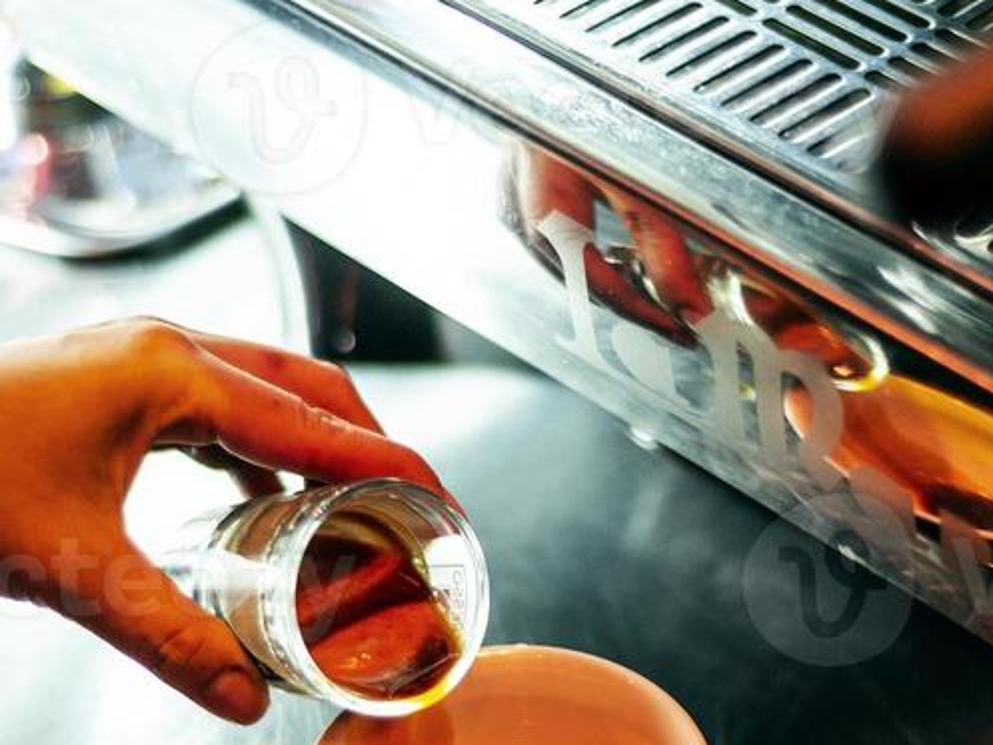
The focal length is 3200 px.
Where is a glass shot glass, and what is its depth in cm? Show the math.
Location: (348, 592)
Edge pixels: (172, 552), (484, 624)
Apparent span = √((484 - 172)² + (624 - 552)²) = 320 px
Real span ≈ 6.5 cm
Distance = focal length × real span / apparent span = 3200 × 6.5 / 320 = 65.0 cm
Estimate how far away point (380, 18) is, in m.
0.655
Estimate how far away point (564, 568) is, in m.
0.768
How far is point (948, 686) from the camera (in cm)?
74.1
